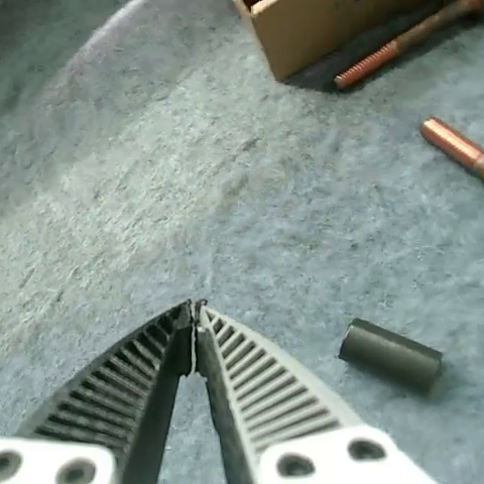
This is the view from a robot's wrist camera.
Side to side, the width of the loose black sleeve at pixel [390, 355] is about 1.6 centimetres.
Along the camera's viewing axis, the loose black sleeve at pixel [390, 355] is 17.0 centimetres out.
